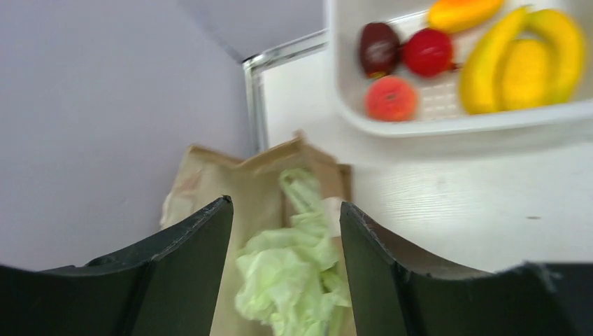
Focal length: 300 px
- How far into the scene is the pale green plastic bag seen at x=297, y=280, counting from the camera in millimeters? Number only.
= 373
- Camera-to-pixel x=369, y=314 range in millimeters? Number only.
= 90
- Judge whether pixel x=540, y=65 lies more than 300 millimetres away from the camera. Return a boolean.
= True
